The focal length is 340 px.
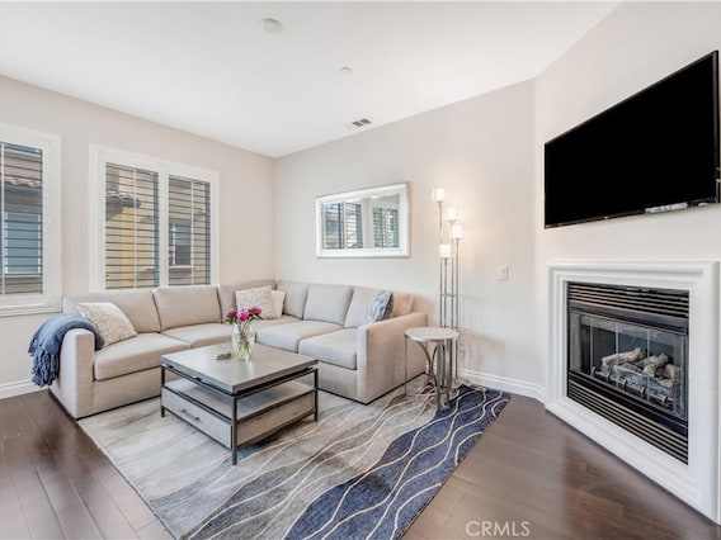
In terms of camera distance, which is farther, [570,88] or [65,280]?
[65,280]

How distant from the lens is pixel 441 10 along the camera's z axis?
212 centimetres

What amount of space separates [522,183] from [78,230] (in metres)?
4.22

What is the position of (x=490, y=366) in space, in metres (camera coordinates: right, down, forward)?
(1.23, 0.92, 3.19)

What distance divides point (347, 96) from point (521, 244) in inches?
83.2

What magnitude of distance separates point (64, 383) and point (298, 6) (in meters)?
3.23

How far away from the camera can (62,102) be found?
127 inches

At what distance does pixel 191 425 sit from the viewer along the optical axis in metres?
2.30

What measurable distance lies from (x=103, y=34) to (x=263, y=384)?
2.63 meters

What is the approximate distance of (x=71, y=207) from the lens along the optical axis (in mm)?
3296

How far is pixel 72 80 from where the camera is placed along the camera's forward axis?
296cm

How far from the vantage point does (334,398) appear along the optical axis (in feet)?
9.54

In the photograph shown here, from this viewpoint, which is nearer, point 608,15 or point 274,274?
point 608,15

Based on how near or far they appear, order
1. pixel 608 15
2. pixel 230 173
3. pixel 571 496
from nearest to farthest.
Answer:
pixel 571 496 < pixel 608 15 < pixel 230 173

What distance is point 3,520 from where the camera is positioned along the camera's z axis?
1564 millimetres

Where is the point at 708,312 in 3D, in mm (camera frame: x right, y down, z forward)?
(1648, 201, 1590)

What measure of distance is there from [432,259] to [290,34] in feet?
7.52

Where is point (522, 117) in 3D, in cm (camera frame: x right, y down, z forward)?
(143, -135, 297)

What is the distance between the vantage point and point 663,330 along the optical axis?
192cm

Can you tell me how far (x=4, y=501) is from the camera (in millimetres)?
1689

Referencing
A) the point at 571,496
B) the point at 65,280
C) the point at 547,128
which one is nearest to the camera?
the point at 571,496

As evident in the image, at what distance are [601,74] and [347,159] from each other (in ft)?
8.77

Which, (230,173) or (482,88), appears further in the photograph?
(230,173)
